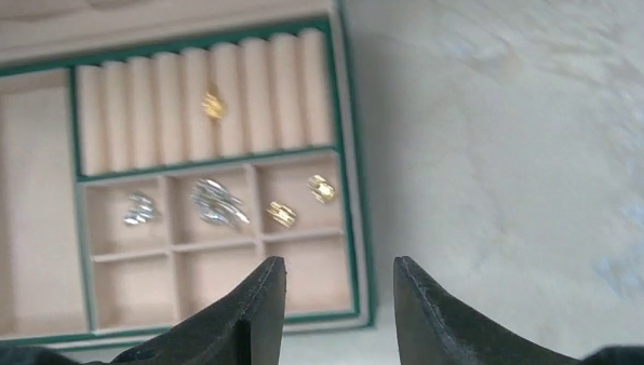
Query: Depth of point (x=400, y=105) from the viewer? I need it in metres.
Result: ~0.299 metres
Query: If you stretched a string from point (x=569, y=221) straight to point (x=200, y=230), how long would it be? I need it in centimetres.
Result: ~21.9 centimetres
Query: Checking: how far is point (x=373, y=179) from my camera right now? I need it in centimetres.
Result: ~29.7 centimetres
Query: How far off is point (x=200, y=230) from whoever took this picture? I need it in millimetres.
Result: ~266 millimetres
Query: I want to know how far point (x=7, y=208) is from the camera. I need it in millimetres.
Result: ~285 millimetres
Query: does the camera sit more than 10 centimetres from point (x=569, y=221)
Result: Yes
